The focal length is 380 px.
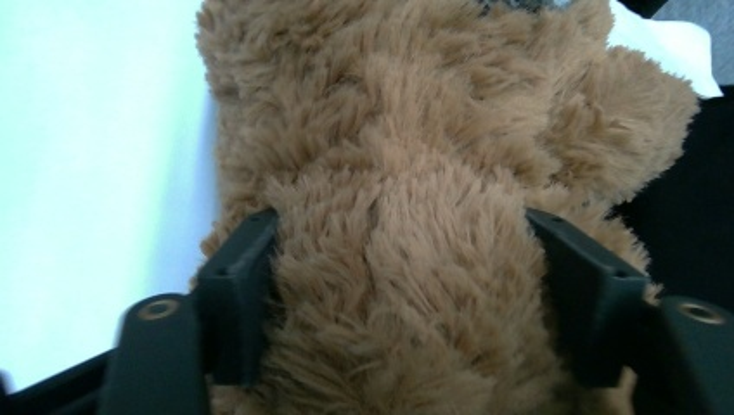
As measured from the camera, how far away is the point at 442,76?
9.4 cm

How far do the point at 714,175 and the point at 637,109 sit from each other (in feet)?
0.639

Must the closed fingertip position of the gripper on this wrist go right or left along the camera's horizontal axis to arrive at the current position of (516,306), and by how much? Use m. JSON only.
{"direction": "right", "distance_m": 0.022}

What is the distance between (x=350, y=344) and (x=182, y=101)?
0.540ft

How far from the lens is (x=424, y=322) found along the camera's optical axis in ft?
0.244

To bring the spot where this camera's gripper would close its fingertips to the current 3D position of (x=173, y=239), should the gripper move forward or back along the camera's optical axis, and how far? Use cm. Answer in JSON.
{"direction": "forward", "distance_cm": 5.9}

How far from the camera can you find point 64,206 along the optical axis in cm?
17.0

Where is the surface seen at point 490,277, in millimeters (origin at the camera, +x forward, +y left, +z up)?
(80, -26, -15)

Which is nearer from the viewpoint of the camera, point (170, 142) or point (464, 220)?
point (464, 220)

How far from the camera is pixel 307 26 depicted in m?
0.095

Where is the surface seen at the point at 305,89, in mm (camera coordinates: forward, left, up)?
(95, 16, 30)

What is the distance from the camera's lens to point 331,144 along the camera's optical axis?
0.092m

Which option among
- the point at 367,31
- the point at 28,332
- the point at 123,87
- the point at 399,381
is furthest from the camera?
the point at 123,87

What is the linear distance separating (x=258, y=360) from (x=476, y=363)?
0.044 meters

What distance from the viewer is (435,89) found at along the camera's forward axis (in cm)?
9.3

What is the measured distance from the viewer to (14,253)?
0.164 metres

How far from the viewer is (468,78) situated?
96 mm

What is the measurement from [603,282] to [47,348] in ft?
0.671

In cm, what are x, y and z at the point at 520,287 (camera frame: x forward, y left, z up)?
(8.0, -3.3, -1.7)

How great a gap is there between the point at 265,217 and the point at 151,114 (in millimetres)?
137

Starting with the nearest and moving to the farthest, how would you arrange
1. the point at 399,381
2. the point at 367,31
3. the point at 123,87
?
the point at 399,381 < the point at 367,31 < the point at 123,87

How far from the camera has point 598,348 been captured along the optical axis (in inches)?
2.78

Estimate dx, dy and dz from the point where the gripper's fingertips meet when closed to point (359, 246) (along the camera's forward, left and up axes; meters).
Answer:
(-0.034, 0.011, -0.001)

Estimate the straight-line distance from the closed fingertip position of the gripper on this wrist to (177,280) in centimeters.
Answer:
11.3

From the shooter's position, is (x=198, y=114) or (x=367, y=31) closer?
(x=367, y=31)

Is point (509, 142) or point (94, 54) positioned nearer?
point (509, 142)
